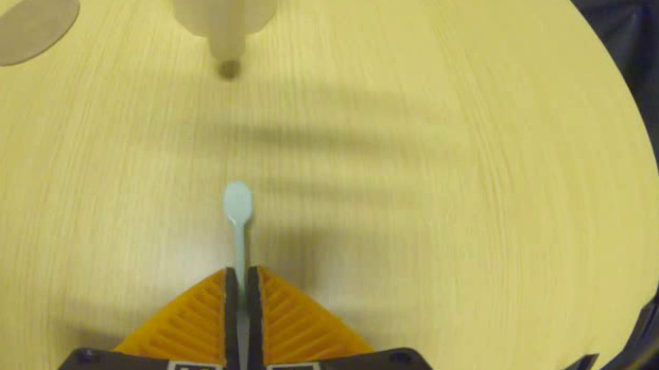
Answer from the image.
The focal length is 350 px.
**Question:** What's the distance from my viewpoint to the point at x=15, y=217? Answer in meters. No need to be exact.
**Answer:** roughly 0.13 m

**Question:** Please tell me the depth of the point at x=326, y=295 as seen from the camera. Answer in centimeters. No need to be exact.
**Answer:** roughly 17 cm

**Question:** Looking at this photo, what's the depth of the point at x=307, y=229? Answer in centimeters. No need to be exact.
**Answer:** roughly 17 cm

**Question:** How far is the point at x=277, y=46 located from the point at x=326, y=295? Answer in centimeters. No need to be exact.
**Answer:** roughly 17 cm

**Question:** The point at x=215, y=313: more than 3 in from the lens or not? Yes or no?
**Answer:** yes

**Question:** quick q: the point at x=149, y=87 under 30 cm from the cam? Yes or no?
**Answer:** yes

